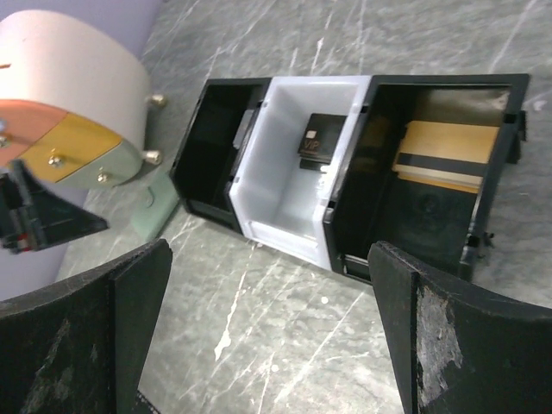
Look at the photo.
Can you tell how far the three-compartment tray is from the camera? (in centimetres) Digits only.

40

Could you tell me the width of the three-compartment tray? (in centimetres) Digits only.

19

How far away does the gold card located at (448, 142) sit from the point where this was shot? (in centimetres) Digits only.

31

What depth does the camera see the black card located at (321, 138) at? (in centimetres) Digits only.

40

